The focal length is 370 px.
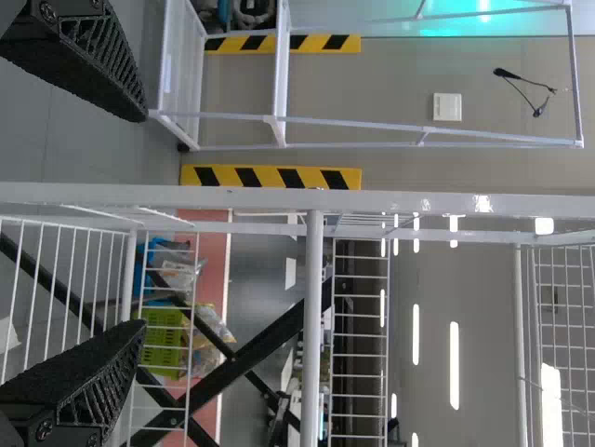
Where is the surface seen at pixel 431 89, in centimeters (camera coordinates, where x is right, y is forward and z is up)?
(58.4, 157.3, 56.3)

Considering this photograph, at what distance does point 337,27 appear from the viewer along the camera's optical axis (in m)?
1.647

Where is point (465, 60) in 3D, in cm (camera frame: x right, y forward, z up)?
(73.5, 158.0, 69.3)

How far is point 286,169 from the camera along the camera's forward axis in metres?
1.586

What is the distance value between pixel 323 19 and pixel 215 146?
77.5cm

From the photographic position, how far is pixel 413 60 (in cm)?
160.4

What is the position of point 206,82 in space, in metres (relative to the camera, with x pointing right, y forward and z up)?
(-0.416, 1.683, 0.636)

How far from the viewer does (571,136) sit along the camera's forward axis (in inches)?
58.62

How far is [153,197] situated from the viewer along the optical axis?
268 millimetres

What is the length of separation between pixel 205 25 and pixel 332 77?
69.1 cm

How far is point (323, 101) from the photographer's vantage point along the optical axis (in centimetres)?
161.3

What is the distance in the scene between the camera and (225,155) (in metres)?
1.628

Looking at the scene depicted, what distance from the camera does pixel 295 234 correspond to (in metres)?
0.523

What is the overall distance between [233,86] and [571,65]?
141.4cm

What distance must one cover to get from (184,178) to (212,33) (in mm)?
729

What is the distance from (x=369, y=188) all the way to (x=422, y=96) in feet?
1.535

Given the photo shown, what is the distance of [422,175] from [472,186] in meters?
0.210

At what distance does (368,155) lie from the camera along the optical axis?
1556 millimetres
